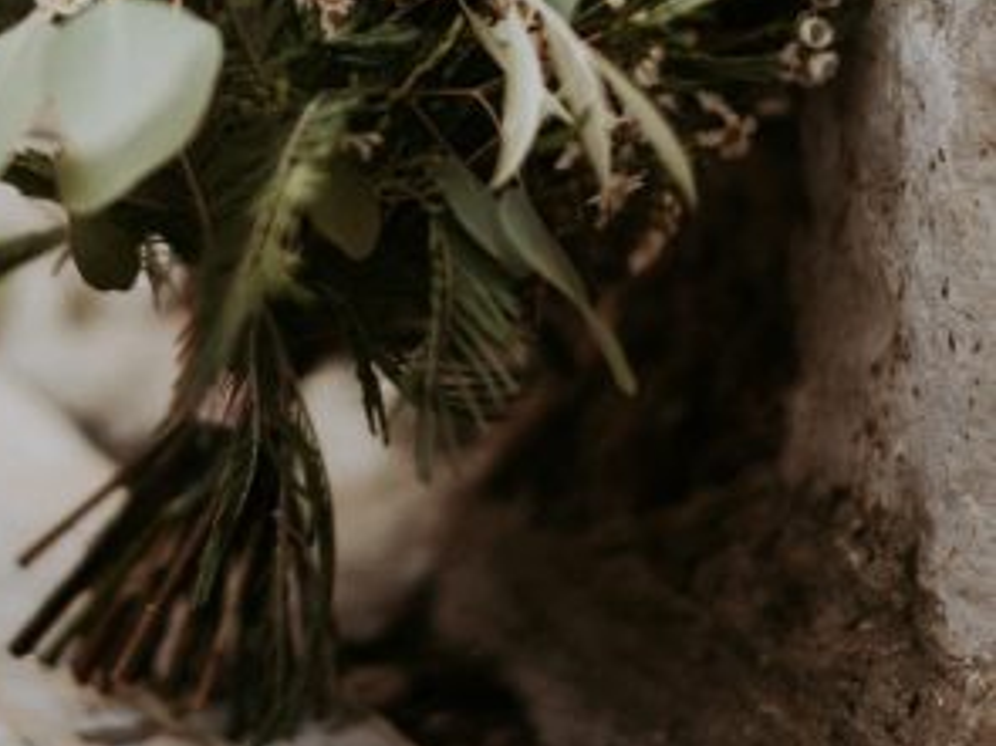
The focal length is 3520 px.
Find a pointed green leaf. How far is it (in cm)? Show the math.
Location: (126, 92)
Opposite edges: (75, 210), (170, 5)
Size in pixels = sqrt((170 - 75)^2 + (210 - 5)^2) = 226 px
Real size ≈ 5.3 cm
Depth = focal length * real size / size in pixels = 3520 * 5.3 / 226 = 82.5 cm
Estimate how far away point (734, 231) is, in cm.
110.2
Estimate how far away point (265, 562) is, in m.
1.022
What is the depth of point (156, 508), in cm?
104.5
